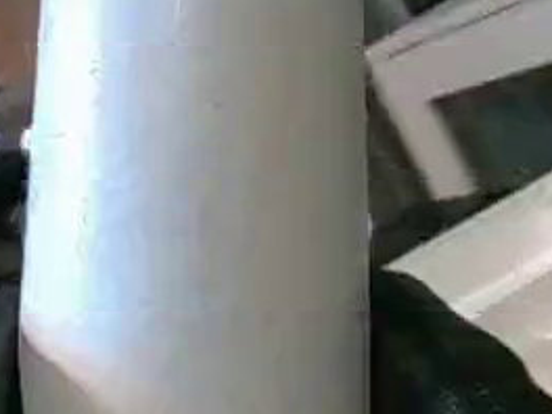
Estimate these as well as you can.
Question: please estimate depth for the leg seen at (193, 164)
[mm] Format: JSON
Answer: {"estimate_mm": 84}

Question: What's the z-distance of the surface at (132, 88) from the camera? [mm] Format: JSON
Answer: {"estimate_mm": 86}

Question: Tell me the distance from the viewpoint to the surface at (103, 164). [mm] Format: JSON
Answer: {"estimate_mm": 85}

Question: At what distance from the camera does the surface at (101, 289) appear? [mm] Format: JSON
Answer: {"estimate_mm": 81}

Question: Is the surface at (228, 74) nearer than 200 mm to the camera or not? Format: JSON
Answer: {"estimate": true}

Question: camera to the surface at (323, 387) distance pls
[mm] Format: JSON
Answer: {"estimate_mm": 85}

